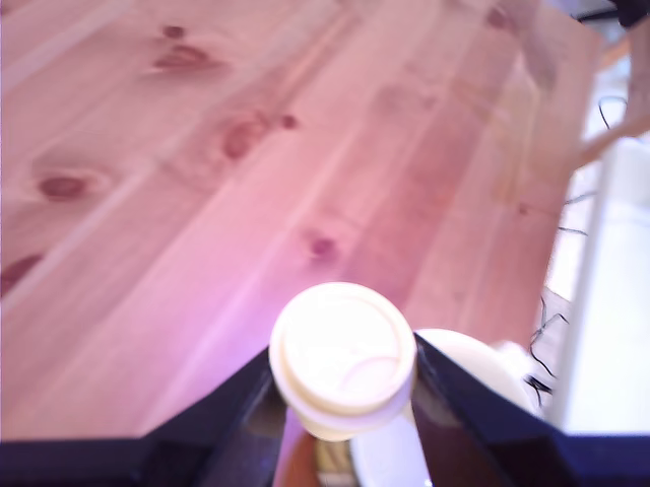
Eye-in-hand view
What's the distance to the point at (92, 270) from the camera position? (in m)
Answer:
0.241
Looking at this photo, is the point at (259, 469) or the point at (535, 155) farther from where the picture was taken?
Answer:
point at (535, 155)
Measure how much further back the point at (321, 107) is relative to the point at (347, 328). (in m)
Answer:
0.227
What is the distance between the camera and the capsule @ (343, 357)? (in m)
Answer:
0.108
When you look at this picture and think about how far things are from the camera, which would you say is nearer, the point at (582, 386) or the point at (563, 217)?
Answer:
point at (582, 386)
